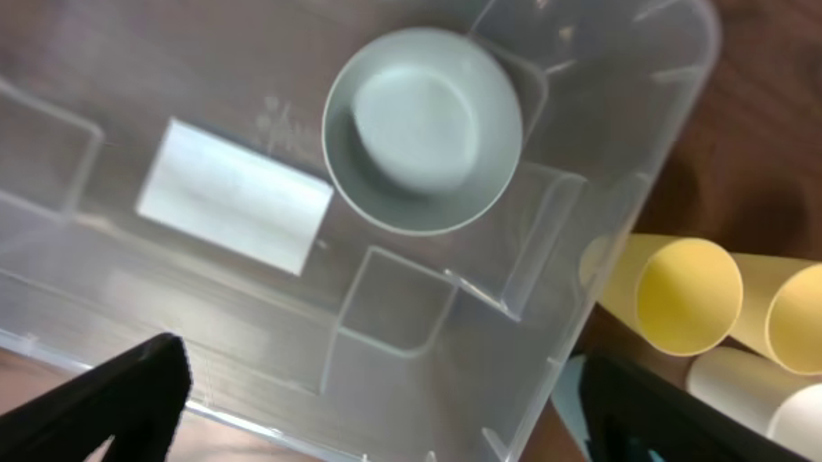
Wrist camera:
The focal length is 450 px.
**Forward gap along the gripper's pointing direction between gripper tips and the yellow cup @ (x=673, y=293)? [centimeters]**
about 18.9 cm

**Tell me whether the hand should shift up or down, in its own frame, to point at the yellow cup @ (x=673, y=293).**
down

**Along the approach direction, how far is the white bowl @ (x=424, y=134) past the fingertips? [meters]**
about 0.251 m

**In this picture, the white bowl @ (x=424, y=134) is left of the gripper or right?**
right

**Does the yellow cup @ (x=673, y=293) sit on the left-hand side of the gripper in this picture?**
no

